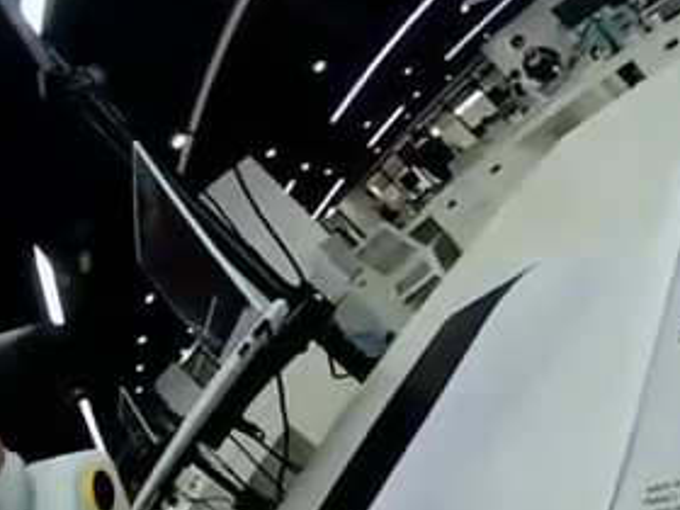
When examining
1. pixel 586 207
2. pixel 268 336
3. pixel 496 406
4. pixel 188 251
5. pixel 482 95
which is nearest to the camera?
pixel 496 406

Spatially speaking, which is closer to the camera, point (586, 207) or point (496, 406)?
point (496, 406)

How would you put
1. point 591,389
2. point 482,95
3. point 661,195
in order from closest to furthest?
point 591,389 → point 661,195 → point 482,95

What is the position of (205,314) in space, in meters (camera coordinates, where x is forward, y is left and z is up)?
(0.672, 0.182, -0.070)

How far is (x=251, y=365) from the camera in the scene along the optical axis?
1.668 ft

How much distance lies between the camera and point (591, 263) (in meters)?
0.277

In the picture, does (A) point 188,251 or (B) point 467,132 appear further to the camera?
(B) point 467,132

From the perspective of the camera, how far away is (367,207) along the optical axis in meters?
5.709

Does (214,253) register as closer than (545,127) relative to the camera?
Yes

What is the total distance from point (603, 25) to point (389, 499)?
18.683 feet

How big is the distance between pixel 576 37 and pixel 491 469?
224.42 inches

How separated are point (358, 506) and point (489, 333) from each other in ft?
0.478

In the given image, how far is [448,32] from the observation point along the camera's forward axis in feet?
18.493

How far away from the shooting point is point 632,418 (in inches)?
5.11

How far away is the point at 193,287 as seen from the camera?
0.644m

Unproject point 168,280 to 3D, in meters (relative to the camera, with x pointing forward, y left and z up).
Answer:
(0.717, 0.249, -0.024)

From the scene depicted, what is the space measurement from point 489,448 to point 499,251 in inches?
15.10

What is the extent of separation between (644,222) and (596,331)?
0.101 metres

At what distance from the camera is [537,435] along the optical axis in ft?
0.564

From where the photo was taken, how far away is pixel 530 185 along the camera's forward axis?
799 millimetres

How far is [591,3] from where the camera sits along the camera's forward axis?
15.094 ft

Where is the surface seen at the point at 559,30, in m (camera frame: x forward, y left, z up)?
(4.923, -2.127, 2.591)

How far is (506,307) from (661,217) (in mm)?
140
